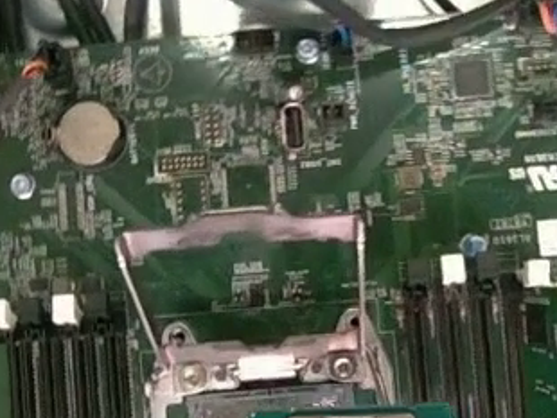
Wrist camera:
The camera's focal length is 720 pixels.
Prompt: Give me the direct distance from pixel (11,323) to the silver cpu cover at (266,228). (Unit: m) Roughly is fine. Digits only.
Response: 0.08

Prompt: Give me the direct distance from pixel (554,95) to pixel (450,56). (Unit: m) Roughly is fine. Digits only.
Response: 0.04

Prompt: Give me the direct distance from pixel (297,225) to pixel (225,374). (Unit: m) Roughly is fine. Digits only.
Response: 0.05

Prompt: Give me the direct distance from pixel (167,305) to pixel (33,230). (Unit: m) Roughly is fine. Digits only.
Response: 0.05

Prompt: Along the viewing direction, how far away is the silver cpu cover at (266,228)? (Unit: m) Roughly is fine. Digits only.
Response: 0.23

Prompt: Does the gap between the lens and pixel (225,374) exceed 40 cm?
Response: No

